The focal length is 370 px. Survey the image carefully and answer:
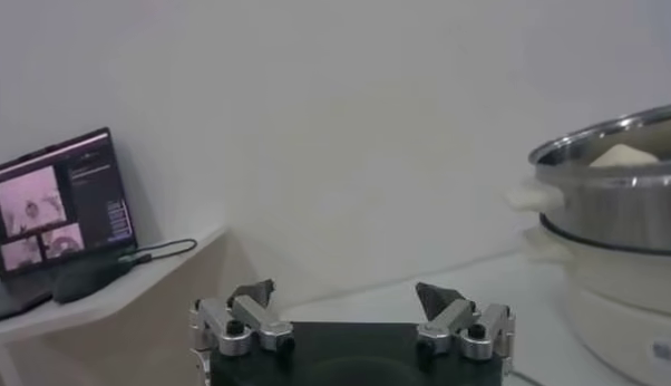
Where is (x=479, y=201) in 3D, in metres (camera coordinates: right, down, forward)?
(0.263, 0.015, 0.670)

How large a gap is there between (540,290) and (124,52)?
851 millimetres

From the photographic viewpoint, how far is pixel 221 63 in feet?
2.267

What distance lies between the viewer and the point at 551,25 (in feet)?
1.981

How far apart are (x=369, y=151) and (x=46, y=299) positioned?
1.846 feet

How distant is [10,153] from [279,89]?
626 mm

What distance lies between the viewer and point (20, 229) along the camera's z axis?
779mm

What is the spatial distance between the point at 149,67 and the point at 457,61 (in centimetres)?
57.9

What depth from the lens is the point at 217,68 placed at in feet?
2.276

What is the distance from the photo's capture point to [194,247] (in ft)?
1.970

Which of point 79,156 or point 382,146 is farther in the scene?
point 79,156

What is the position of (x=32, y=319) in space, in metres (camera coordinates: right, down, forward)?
(-0.390, 0.163, 0.460)

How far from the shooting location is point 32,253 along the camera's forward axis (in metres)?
0.780

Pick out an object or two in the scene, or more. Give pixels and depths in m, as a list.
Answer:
- side desk (98, 297): 0.476 m
- laptop (57, 200): 0.757 m

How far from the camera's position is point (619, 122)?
1.525ft

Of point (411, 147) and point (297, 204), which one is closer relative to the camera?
point (411, 147)

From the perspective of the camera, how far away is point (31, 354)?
87.7 centimetres

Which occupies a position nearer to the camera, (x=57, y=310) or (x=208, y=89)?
(x=57, y=310)
